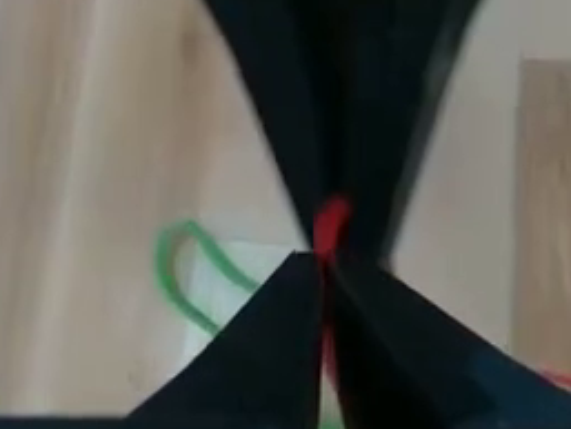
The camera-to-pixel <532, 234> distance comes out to 19.3 centimetres.
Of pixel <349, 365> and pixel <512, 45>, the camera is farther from pixel <512, 45>.
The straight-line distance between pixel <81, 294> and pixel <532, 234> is 12.8 centimetres.
